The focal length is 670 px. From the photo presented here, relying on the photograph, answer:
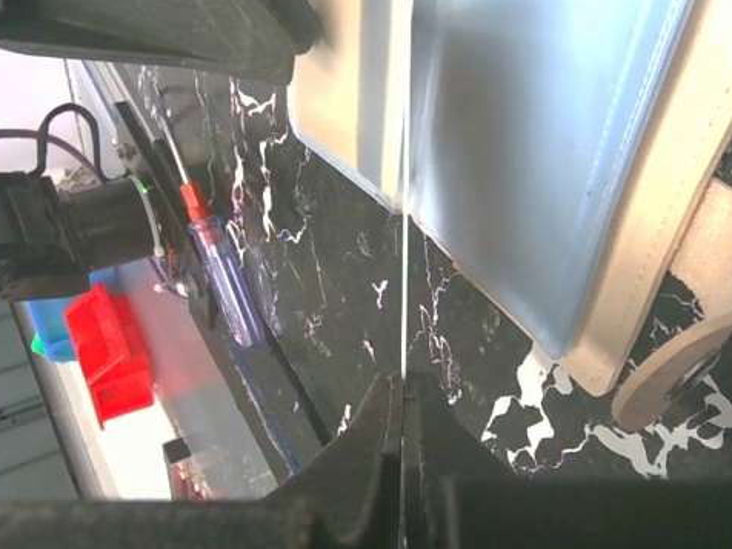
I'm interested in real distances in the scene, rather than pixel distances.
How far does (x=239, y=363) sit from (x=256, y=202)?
0.17 meters

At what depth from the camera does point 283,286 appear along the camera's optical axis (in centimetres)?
34.4

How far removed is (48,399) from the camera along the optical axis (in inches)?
96.55

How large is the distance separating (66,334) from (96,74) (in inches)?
17.66

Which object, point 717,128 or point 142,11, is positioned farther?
point 142,11

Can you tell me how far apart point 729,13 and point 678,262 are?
0.151 ft

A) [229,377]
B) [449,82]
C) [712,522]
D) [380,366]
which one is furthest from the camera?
[229,377]

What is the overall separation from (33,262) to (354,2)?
0.35 m

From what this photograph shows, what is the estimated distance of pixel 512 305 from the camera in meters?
0.17

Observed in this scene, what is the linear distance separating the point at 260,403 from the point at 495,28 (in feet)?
1.19

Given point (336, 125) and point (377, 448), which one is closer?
point (377, 448)

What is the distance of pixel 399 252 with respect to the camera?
22.6 cm

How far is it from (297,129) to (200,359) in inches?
16.37

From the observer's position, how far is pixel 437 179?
7.16 inches

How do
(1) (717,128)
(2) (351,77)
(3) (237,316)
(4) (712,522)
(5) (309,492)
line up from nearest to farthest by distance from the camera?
(4) (712,522), (5) (309,492), (1) (717,128), (2) (351,77), (3) (237,316)

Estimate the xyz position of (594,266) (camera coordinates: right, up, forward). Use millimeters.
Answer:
(50, 2, 141)

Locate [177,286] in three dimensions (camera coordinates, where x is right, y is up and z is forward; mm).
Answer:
(-158, -11, 576)

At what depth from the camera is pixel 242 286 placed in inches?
15.73

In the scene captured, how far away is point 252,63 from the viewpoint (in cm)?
19.0

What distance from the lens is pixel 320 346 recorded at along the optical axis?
323 mm

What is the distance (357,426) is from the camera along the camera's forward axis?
0.10 metres

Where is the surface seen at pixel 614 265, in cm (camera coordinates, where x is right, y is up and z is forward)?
(5.4, 0.2, 14.0)

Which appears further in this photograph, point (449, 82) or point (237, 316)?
point (237, 316)
